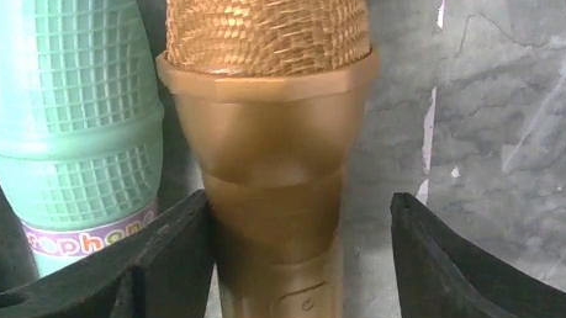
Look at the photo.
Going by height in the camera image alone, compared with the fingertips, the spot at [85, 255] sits lower.
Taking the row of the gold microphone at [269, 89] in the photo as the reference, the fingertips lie below it.
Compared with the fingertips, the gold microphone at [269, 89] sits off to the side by 0.005 meters left.
